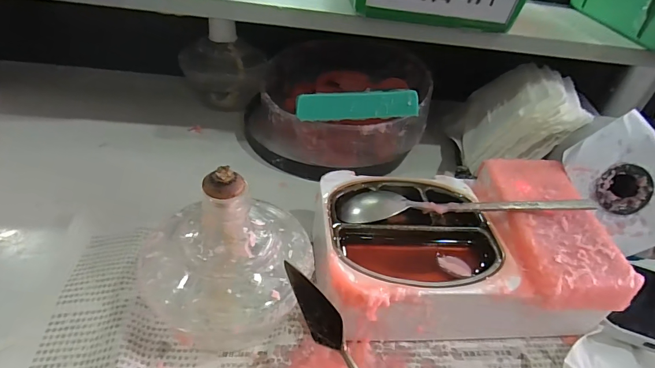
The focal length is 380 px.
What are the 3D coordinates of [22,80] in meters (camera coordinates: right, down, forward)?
(-0.351, -0.119, 0.434)

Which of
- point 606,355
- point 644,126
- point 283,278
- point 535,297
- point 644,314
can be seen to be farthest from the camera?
point 644,314

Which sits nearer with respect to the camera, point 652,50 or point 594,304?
point 594,304

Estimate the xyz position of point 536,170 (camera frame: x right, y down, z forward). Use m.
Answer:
(0.161, -0.010, 0.292)

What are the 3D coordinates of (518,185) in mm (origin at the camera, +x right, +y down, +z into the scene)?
(141, 1, 278)

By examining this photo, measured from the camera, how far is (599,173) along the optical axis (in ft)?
0.971

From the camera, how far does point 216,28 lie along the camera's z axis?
1.332ft

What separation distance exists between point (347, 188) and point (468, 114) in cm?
22.6

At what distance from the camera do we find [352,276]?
0.695ft

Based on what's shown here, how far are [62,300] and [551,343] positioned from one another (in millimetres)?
317

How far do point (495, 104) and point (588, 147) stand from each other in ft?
0.409

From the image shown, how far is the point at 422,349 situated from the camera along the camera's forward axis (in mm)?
241

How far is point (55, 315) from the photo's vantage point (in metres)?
0.225

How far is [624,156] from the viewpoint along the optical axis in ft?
0.967

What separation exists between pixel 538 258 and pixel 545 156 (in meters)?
0.149

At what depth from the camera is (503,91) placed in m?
0.402

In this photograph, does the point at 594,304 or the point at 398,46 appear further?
the point at 398,46

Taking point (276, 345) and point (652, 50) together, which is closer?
point (276, 345)

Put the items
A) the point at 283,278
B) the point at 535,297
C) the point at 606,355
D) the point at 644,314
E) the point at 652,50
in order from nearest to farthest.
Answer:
the point at 283,278
the point at 535,297
the point at 606,355
the point at 652,50
the point at 644,314

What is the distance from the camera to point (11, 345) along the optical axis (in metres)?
0.217

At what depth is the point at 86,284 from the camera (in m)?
0.239

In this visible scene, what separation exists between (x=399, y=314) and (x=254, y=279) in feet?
0.288

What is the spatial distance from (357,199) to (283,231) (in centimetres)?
7.4
